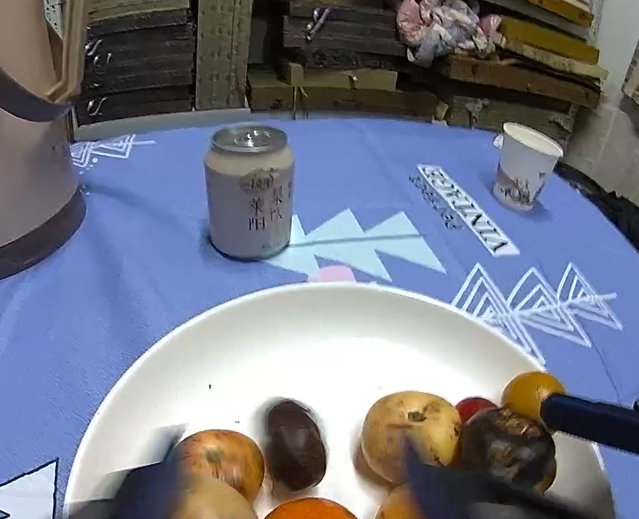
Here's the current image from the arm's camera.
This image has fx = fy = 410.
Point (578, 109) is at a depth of 142.2 cm.
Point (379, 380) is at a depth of 22.1 cm.
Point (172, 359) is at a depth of 19.1 cm.
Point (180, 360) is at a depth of 19.4 cm.
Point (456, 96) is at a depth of 124.2 cm.
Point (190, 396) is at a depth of 19.2 cm.
